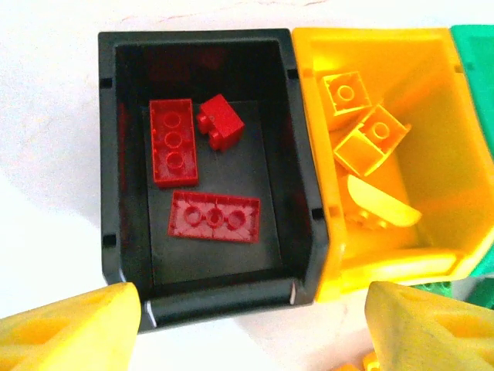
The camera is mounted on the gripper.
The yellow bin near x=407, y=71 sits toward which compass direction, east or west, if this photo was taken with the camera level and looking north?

east

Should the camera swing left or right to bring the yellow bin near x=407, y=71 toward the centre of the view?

right

